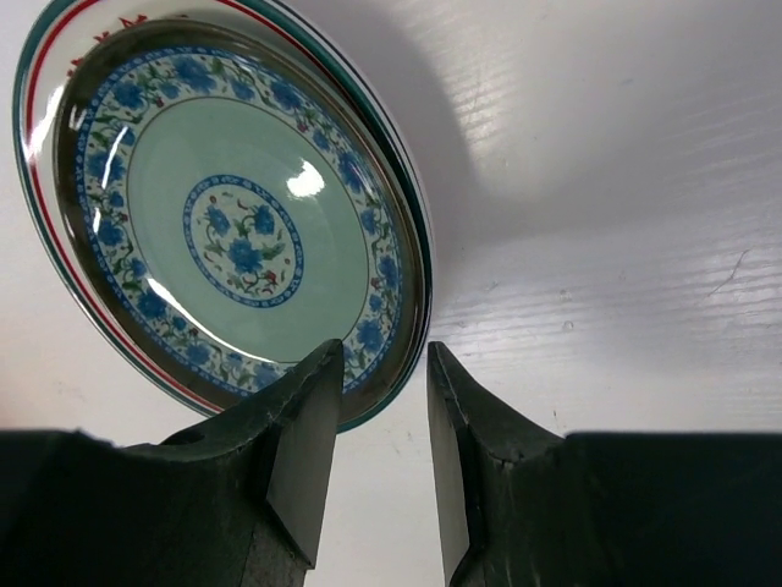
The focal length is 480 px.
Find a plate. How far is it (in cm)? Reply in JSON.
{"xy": [218, 281], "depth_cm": 20.2}
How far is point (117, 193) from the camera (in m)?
0.191
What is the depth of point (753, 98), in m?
0.124
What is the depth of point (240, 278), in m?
0.197
